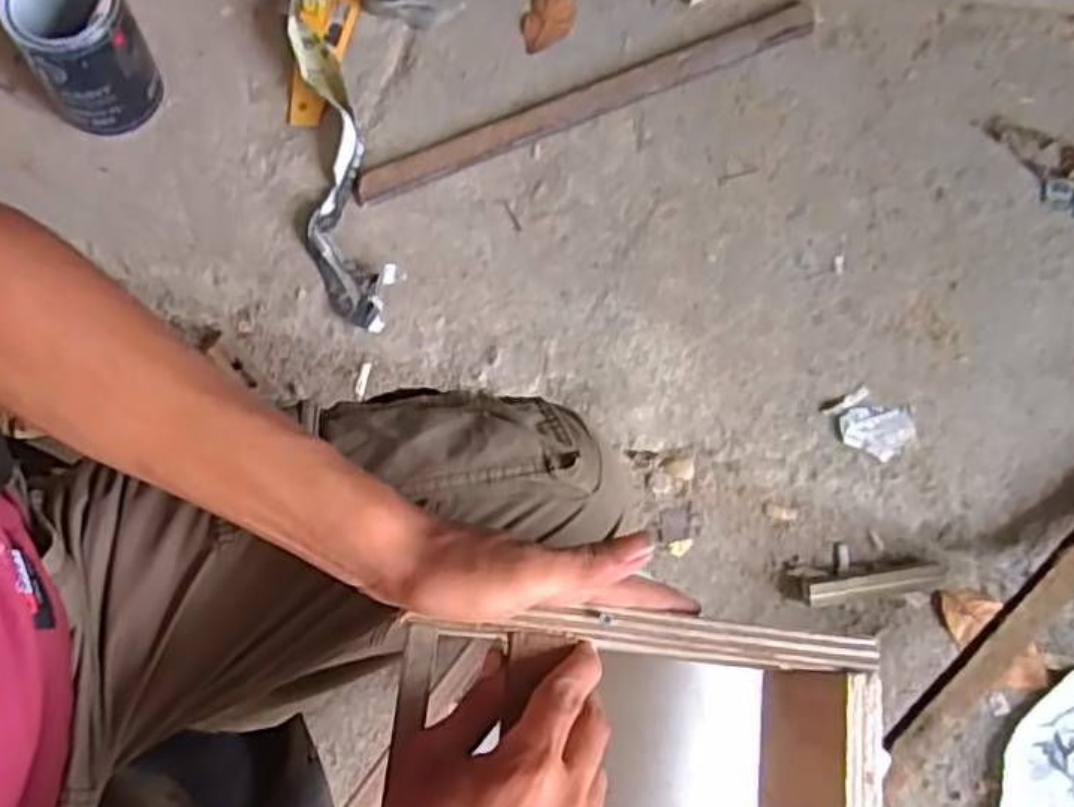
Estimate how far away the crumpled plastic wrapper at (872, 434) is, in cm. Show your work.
Endpoints: (837, 434), (916, 434)
Actual size ≈ 7.6 cm
Size in the image = 916 - 837 = 79 px
Focal length ≈ 850 px
Depth = focal length × actual size / size in the image = 850 × 7.6 / 79 = 81.8 cm
